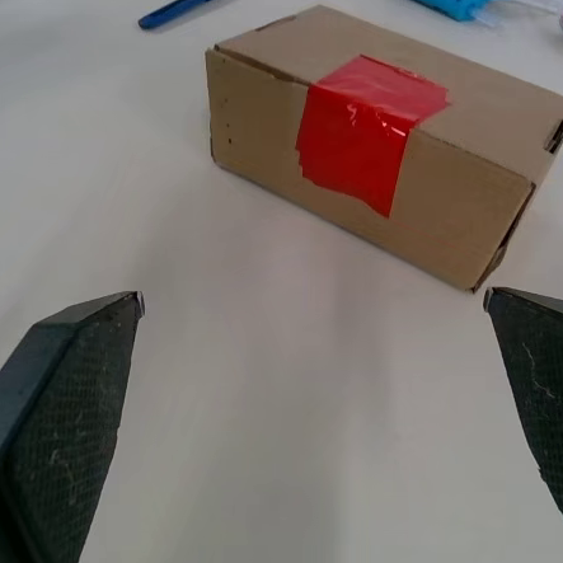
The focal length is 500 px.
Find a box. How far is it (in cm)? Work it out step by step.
Position in the image: (406, 167)
Endpoints: (220, 43), (530, 202)
Size in the image = sqrt((530 - 220)**2 + (202 - 43)**2) = 348 px
Actual size ~ 14.9 cm
Depth = focal length * actual size / size in the image = 500 * 14.9 / 348 = 21.4 cm
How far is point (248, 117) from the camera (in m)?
0.238
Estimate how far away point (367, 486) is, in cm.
16.0
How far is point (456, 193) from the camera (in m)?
0.200
